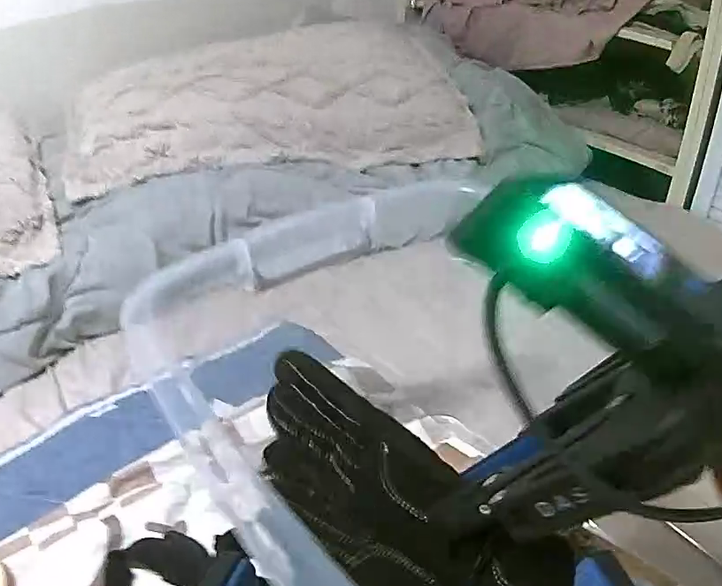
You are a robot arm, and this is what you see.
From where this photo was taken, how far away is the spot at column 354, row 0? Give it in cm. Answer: Roughly 125.0cm from the viewpoint.
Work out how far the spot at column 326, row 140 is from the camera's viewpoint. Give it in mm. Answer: 831mm, roughly.
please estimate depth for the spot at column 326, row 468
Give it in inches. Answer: Around 10.4in.
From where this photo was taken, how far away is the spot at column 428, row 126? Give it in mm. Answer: It's 893mm away.
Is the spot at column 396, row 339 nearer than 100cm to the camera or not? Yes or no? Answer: Yes
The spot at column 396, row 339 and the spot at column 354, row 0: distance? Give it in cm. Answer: It comes to 104.6cm.
